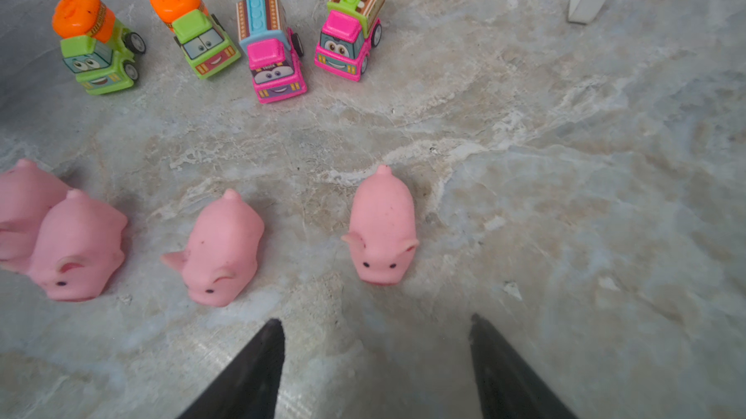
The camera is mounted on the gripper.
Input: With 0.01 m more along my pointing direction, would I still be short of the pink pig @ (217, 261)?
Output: yes
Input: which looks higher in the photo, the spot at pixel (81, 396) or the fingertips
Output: the fingertips
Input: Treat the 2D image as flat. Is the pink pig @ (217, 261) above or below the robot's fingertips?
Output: above
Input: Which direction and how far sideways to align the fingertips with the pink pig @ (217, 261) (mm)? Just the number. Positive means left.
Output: 69
